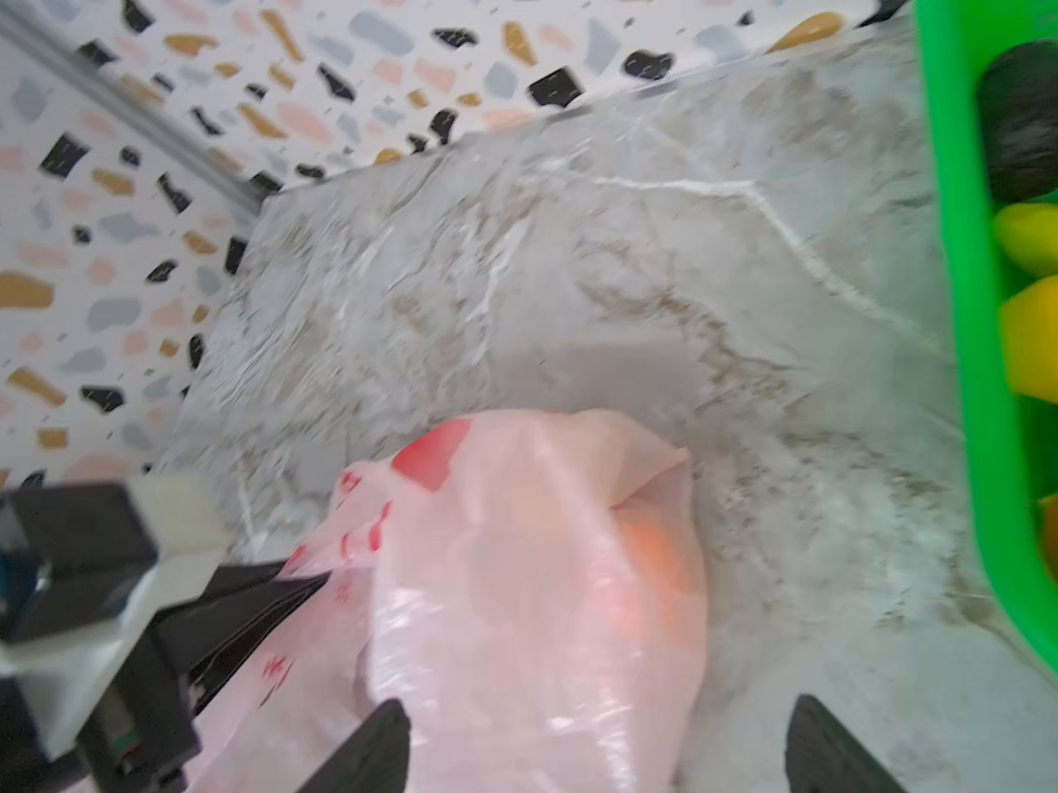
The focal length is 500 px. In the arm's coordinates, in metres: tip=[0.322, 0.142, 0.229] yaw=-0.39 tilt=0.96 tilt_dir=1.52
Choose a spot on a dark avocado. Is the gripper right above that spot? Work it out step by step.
Dark avocado: pixel (1036, 94)
Where the gripper would land: (761, 688)
Offset right in the image ≈ 0.175 m
Offset up in the image ≈ 0.248 m
Image right, in the arm's axes = (cos(yaw), sin(yaw)) = (cos(-0.39), sin(-0.39)) = (0.925, -0.380)
Image up, in the arm's axes = (-sin(yaw), cos(yaw)) = (0.380, 0.925)
Move = offset right · image right + offset up · image up = 0.175 · (0.925, -0.380) + 0.248 · (0.380, 0.925) = (0.256, 0.163) m
New position = tip + move = (0.322, 0.142) + (0.256, 0.163) = (0.578, 0.305) m
Length of the move = √(0.256² + 0.163²) = 0.303 m
Lined up (within 0.02 m)? 0.303 ≥ 0.02, so no
